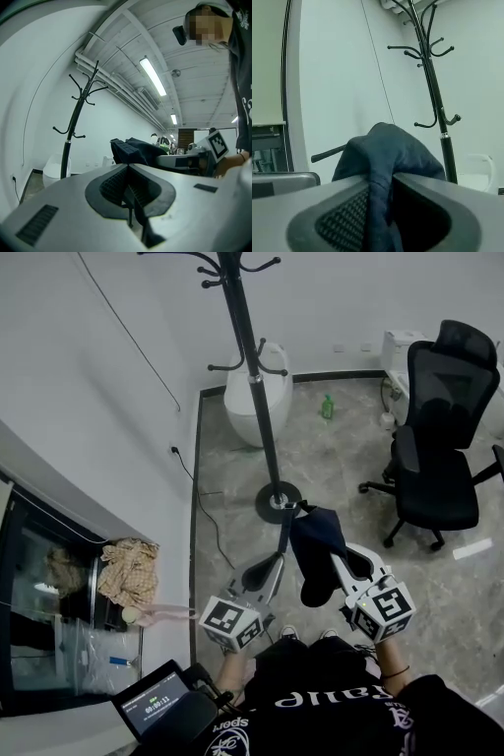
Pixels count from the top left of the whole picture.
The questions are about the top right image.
Comparing pixel column 288, row 63 and pixel column 431, row 122, the smaller distance from the camera belongs to pixel column 288, row 63.
Comparing pixel column 452, row 174 and pixel column 380, row 81, the smaller distance from the camera belongs to pixel column 452, row 174.
Comparing pixel column 502, row 71 and pixel column 294, row 58, the smaller distance from the camera belongs to pixel column 294, row 58.
The z-distance from the camera to pixel column 324, row 138 is 0.836m.
The Euclidean distance from pixel column 324, row 138 to pixel column 294, row 58 measures 0.502m.
The real-world distance between pixel column 452, row 174 and pixel column 502, row 71 is approximately 1.381m.
